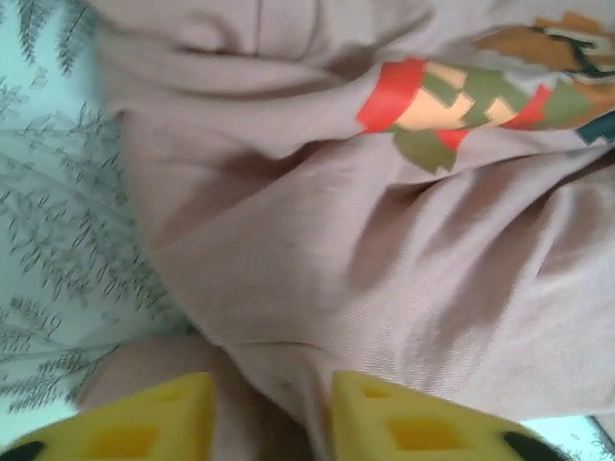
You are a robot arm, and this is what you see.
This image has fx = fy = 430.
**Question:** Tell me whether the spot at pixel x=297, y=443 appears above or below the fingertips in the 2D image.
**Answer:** Below

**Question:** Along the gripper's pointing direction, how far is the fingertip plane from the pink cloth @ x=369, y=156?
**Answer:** About 10.3 cm

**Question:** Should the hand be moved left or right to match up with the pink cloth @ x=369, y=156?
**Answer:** Right

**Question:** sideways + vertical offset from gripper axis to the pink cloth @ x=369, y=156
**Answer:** 4.1 cm right / 2.3 cm up

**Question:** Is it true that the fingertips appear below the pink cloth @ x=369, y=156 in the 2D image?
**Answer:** Yes

